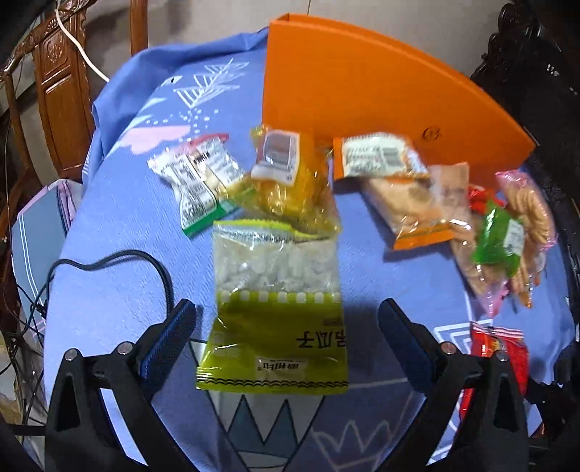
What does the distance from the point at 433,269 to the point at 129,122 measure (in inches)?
18.57

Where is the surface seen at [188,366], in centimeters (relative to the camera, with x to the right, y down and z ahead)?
(-5.6, 7.3, 10.4)

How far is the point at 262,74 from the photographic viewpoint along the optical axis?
0.959ft

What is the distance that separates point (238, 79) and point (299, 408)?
0.39 meters

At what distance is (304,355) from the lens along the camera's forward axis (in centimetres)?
9.8

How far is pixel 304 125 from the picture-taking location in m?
0.18

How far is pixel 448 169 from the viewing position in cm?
14.9

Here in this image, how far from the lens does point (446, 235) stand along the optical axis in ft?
0.43

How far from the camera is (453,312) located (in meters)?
0.14

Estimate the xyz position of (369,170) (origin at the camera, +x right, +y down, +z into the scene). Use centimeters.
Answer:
(5.9, -5.0, 14.8)

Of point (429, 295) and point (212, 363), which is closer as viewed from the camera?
point (212, 363)

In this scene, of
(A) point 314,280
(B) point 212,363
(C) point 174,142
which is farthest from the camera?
(C) point 174,142

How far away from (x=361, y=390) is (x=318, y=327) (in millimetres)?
55

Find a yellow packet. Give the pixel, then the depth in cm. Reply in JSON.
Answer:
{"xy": [290, 182], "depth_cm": 12.1}

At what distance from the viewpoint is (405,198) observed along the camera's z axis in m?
0.13

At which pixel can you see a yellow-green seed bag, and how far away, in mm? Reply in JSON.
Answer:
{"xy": [275, 309], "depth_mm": 107}

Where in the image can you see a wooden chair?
[62, 90]

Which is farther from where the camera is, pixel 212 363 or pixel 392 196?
pixel 392 196

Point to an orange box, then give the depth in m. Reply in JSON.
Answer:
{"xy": [362, 84], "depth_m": 0.136}

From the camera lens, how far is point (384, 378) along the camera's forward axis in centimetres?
11.1

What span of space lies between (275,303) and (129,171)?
0.18 metres

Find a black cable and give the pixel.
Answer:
(166,284)
